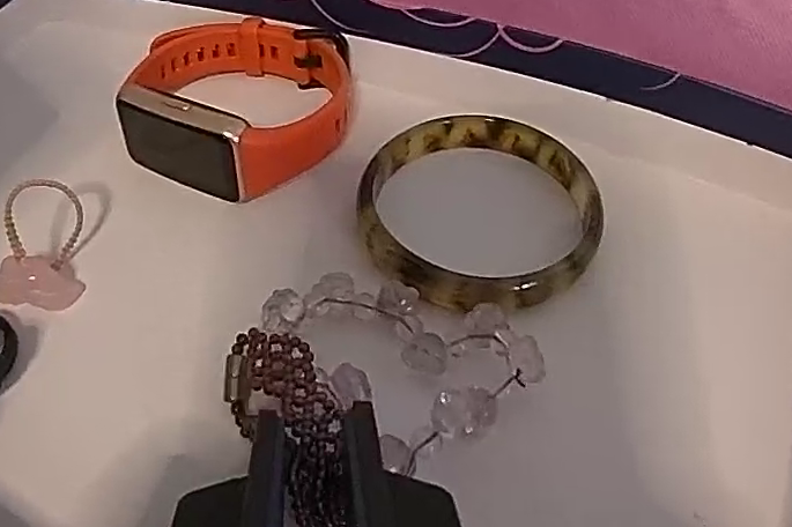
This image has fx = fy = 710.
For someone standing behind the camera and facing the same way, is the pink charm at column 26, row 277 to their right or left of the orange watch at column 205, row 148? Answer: left
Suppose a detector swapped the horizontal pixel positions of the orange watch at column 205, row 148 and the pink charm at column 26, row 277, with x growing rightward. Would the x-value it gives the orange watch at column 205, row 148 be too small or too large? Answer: too small
